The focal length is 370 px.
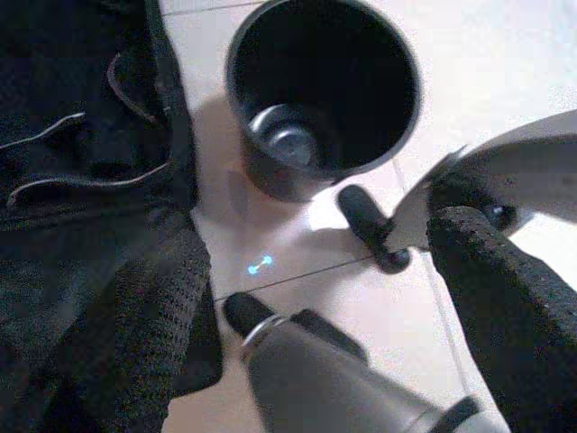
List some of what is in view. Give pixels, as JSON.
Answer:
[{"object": "bin", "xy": [325, 90]}]

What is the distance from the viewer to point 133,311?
6.7cm

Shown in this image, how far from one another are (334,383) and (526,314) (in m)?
0.14

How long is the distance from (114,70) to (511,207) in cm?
48.7

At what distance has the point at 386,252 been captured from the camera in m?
0.66

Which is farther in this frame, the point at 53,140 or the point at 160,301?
the point at 53,140

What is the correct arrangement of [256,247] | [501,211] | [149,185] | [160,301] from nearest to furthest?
[160,301] < [501,211] < [149,185] < [256,247]

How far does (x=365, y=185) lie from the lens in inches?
27.57

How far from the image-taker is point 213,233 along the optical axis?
0.64 meters

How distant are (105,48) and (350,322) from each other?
0.57m

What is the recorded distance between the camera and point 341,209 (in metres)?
0.69

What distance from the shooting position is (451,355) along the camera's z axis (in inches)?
26.63

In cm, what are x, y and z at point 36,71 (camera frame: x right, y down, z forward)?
(-32.9, -18.4, 46.6)

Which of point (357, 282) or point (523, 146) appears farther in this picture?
point (357, 282)

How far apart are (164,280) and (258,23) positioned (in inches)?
17.89

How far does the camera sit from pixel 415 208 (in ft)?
1.42

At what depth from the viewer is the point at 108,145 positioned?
0.45m

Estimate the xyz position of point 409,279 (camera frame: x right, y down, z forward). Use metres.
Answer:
(0.219, 0.120, 0.689)
